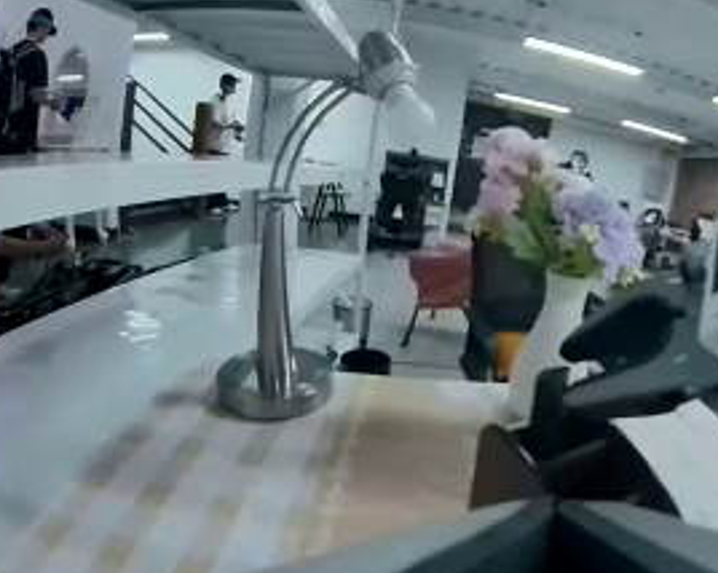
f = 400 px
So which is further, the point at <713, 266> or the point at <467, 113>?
point at <467, 113>

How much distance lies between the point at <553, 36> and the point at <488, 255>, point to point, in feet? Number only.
12.4

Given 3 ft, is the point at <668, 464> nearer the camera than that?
Yep

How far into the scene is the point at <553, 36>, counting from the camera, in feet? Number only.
11.9

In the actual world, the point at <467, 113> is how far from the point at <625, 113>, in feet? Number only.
6.5

